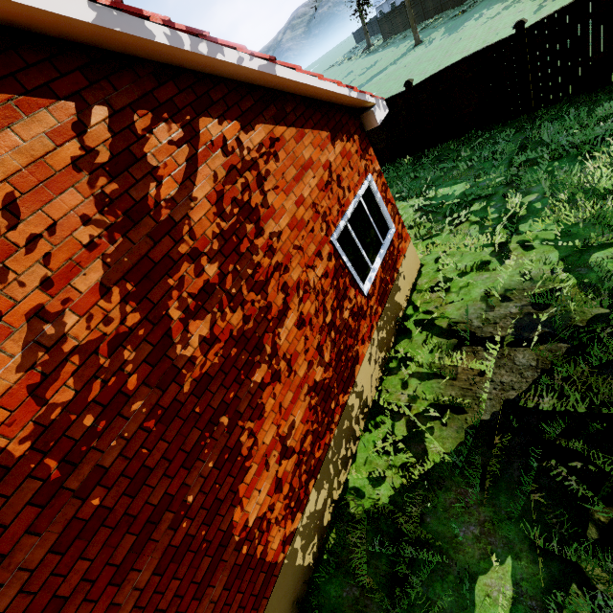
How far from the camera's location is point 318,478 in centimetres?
472

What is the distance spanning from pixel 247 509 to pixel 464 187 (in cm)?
972

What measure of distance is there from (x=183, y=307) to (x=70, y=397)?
119 centimetres

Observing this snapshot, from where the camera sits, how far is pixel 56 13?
7.32ft

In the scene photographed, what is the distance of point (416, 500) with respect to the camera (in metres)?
4.44

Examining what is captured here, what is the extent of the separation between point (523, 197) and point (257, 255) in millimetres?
7230

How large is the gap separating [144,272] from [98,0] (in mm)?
2146

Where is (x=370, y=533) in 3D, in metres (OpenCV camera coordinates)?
(0.94, 3.35, 4.53)

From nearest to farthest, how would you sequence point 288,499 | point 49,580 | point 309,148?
point 49,580 → point 288,499 → point 309,148

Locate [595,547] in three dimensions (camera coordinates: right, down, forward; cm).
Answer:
(314, 262, 333)

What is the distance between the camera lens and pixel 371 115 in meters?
5.71

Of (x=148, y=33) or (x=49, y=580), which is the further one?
(x=148, y=33)

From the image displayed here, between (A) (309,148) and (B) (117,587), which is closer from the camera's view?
(B) (117,587)

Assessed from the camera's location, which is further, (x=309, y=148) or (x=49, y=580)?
(x=309, y=148)

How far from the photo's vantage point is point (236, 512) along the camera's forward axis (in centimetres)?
361

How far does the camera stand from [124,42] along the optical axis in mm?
2670

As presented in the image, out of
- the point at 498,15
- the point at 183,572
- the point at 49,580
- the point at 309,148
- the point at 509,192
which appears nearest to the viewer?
the point at 49,580

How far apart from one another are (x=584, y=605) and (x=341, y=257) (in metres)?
4.98

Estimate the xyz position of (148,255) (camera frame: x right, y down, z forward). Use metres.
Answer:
(-1.51, -0.49, 2.95)

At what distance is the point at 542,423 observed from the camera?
4.16 meters

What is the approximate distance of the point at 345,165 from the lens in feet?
17.9

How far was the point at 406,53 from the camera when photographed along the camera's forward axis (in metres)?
29.1

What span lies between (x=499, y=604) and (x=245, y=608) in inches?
114
